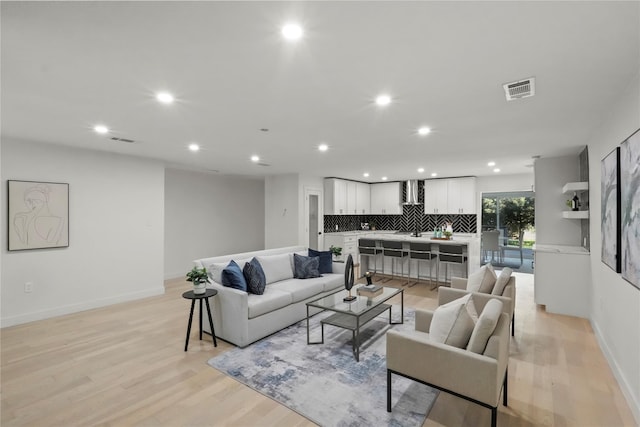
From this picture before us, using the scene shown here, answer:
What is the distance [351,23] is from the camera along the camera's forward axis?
1.54m

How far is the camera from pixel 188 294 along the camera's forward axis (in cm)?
323

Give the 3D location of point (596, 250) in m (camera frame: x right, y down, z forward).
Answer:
(3.27, 0.44, 3.56)

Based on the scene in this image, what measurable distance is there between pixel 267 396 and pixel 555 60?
10.3 feet

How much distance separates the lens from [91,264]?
4.57 metres

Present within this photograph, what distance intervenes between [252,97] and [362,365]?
263cm

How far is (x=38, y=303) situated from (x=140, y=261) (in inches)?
53.0

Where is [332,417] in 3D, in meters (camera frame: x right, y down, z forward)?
(0.09, 1.46, 2.15)

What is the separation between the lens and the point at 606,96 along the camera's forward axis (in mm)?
2514

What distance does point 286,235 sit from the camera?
7.48 meters

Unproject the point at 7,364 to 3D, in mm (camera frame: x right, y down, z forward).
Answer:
(-3053, 1475, 2939)

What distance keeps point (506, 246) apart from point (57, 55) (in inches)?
347

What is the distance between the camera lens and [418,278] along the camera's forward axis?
6.36 m

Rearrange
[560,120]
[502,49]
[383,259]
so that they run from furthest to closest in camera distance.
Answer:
[383,259]
[560,120]
[502,49]

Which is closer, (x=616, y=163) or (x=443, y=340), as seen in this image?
(x=443, y=340)

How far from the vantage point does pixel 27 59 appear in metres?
1.92

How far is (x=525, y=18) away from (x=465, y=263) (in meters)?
4.83

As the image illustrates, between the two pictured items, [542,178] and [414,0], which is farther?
[542,178]

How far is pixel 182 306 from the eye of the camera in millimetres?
4691

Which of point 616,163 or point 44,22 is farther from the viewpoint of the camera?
point 616,163

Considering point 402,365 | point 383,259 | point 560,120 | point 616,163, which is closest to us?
point 402,365

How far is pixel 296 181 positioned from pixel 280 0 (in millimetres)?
5901

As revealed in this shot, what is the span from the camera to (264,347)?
3250 millimetres
